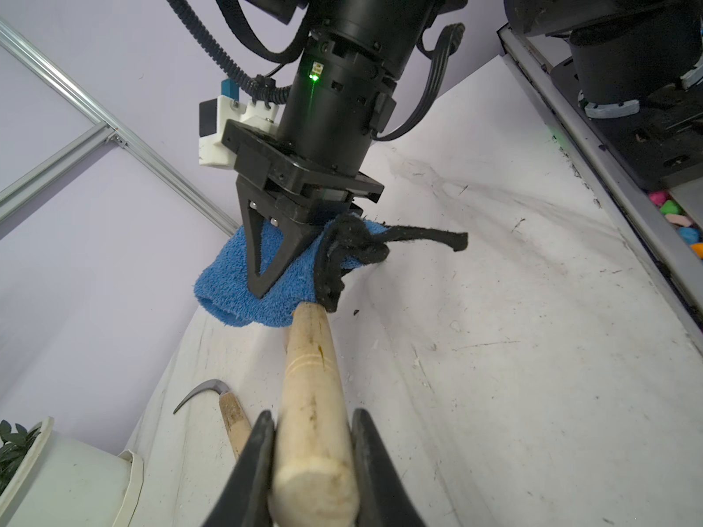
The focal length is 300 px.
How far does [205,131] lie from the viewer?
216 mm

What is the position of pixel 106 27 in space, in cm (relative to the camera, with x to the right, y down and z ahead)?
(-48.0, -43.3, 52.1)

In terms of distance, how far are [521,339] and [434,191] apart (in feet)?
0.654

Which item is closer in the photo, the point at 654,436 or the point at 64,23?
the point at 654,436

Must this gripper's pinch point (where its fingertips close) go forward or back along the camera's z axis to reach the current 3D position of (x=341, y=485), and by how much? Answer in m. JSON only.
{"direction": "back", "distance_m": 0.028}

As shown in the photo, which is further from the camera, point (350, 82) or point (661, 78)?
point (661, 78)

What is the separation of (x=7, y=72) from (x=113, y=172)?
0.238 meters

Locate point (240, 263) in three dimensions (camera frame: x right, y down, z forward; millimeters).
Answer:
(-84, 0, 215)

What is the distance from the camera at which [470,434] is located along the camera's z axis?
0.192 m

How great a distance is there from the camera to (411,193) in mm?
389

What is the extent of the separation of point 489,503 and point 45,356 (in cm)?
66.5

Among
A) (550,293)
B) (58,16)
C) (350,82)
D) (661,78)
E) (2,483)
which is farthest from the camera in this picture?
(58,16)

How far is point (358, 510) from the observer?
0.068 m

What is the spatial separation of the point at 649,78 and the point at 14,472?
2.261ft

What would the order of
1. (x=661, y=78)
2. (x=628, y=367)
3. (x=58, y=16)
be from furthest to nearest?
(x=58, y=16) > (x=661, y=78) > (x=628, y=367)

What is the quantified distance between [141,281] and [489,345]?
2.260 ft

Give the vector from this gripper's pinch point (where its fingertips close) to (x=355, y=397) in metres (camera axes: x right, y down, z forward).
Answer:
(0.013, 0.058, 0.163)

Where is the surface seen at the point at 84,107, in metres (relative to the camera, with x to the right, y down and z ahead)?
(-0.608, -0.333, 0.602)

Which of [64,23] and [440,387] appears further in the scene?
[64,23]

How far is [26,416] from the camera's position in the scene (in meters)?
0.416

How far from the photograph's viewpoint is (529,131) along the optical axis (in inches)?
12.59

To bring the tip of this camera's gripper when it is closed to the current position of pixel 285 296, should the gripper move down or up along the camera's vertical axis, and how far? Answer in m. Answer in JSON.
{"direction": "up", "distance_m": 0.028}

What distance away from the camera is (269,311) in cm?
21.3

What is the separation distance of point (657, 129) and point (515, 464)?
0.226 meters

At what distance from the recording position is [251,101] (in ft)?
0.696

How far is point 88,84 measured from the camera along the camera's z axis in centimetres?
59.6

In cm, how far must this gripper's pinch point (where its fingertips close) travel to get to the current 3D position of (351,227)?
9.6
